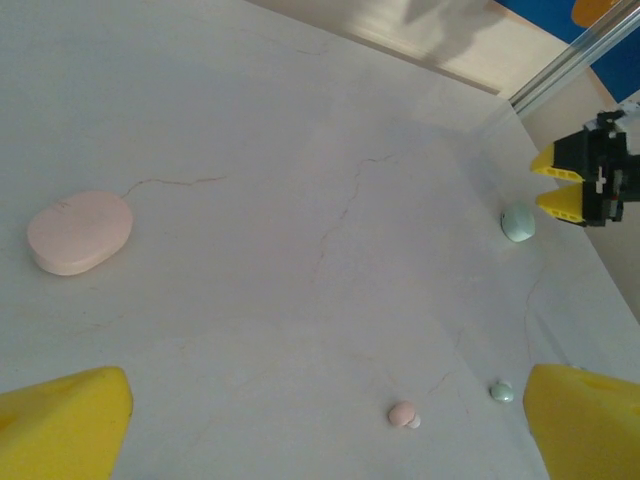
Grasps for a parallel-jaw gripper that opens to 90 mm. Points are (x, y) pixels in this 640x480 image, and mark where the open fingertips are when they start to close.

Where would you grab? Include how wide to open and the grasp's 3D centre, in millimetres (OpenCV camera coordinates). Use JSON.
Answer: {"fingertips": [[397, 388], [408, 441]], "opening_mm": 39, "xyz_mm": [64, 139, 308]}

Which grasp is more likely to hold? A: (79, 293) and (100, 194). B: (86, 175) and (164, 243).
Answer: A

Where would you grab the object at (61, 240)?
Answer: [[52, 201], [113, 277]]

